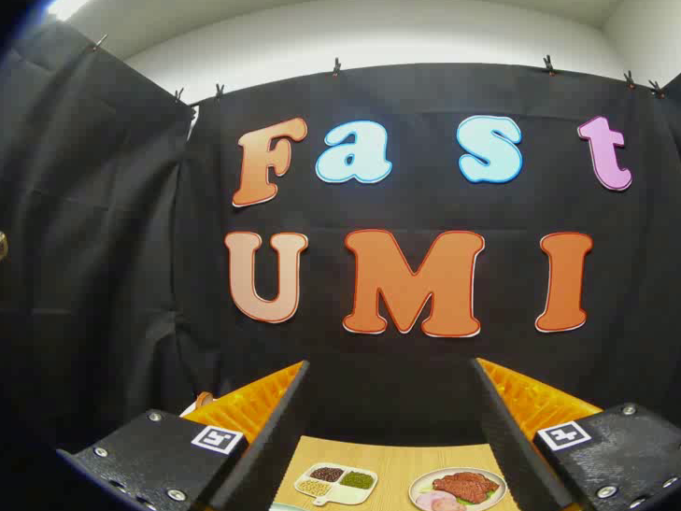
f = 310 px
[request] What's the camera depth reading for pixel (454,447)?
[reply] approximately 647 millimeters
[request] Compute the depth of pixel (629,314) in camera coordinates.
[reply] approximately 550 millimeters
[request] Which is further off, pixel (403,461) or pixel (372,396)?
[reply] pixel (372,396)
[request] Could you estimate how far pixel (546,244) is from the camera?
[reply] approximately 649 millimeters
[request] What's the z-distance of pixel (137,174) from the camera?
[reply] approximately 881 millimeters
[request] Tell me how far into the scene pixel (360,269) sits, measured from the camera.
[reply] approximately 813 millimeters
